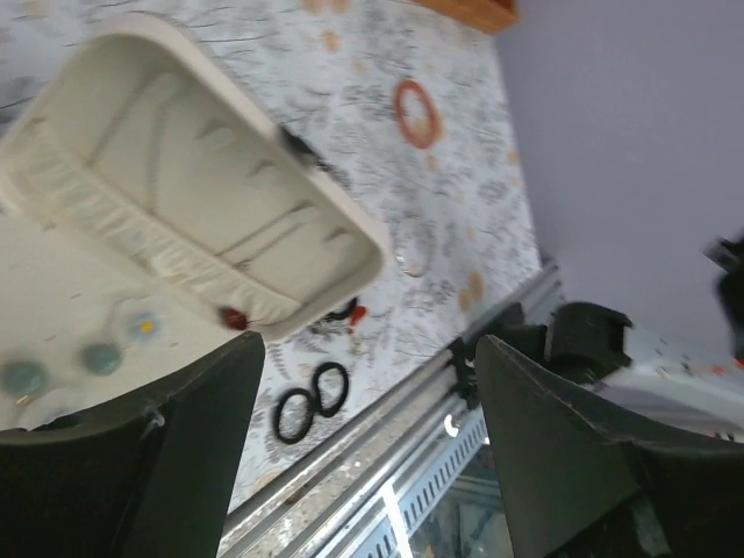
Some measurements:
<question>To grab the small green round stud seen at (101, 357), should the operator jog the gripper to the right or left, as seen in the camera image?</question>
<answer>left</answer>
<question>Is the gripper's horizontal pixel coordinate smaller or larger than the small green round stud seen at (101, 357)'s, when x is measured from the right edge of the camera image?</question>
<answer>smaller</answer>
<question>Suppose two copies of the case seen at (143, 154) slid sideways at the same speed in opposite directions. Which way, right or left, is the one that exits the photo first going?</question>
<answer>left</answer>
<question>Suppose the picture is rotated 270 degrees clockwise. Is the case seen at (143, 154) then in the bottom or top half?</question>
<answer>bottom</answer>
